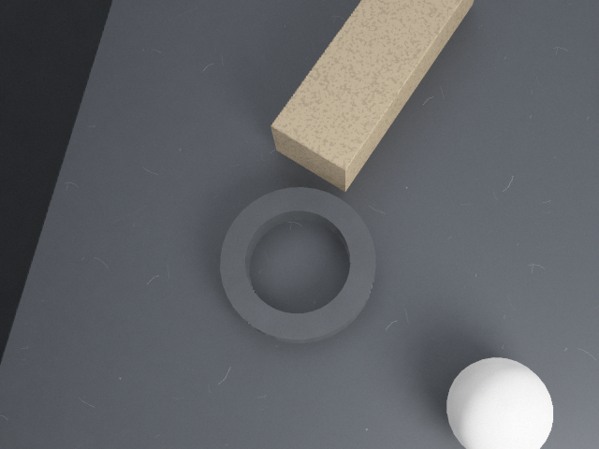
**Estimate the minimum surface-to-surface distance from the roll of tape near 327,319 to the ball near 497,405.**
79 millimeters.

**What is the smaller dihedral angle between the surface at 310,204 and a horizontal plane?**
0 deg.

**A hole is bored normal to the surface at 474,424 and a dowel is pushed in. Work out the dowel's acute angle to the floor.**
47 deg.

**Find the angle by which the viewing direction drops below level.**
74 deg.

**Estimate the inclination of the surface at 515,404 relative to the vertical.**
82 deg.

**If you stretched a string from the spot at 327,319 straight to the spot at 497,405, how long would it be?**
127 millimeters.

